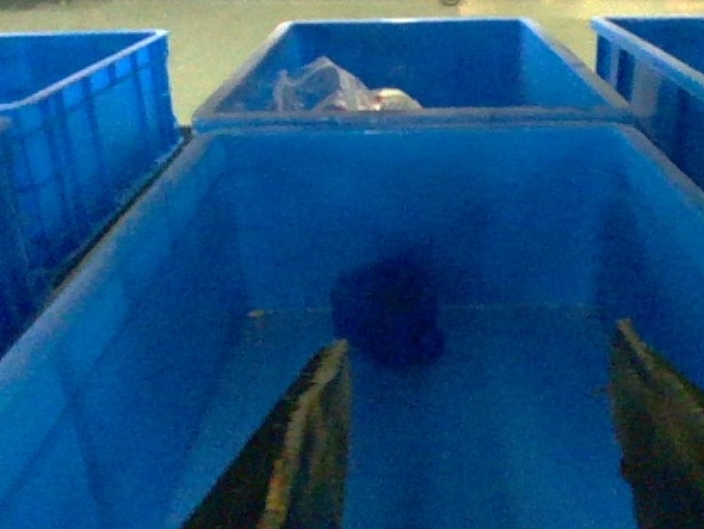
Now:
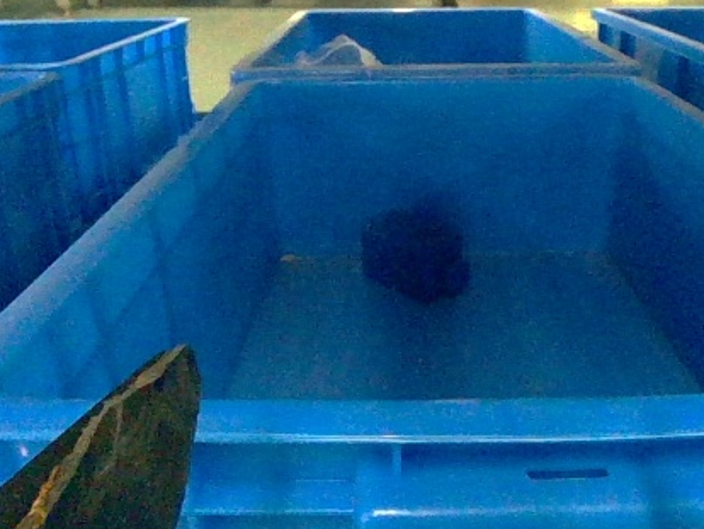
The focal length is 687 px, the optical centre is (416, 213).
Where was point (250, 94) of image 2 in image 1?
[209, 149]
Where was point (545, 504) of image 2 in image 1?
out of view
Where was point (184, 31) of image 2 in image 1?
[164, 44]
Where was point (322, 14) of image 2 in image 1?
[307, 26]
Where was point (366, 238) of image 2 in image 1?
[336, 299]
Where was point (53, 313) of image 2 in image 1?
out of view
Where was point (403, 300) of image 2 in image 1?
[375, 366]
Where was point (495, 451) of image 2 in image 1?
out of view
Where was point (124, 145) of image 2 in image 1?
[95, 177]
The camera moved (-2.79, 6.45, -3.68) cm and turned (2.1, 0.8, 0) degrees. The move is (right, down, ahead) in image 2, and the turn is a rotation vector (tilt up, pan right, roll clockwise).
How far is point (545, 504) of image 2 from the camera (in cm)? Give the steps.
Match in image 1: out of view, so can't triangulate
Depth ~ 16.1 cm
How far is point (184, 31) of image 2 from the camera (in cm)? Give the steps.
Match in image 1: (164, 44)
Lens distortion: small
With the camera's turn undone = (164, 44) rotated by (-2.1, -0.8, 0) degrees = (155, 70)
Disparity in y = 70 - 31 = 39 px
Pixels from centre = 70 - 213 = -143 px
Depth = (focal length * move down - pixels from centre * move ahead) / disparity = (687 * 6.45 - (-143) * (-3.68)) / 39 = (4431.15 - 526.24) / 39 = 3904.91 / 39 = 100.1 cm
